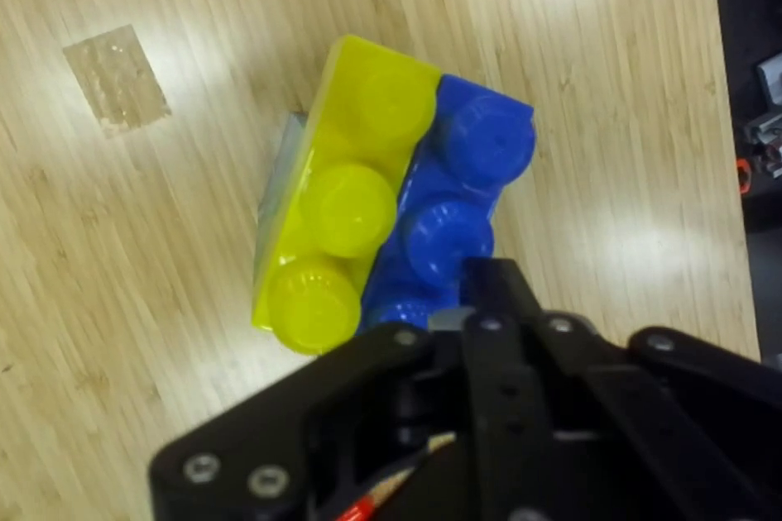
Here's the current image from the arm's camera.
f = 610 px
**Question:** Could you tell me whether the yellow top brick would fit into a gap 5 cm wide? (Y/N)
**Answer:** Y

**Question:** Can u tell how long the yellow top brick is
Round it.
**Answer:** 9 cm

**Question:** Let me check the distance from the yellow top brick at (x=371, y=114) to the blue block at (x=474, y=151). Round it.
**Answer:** 3 cm

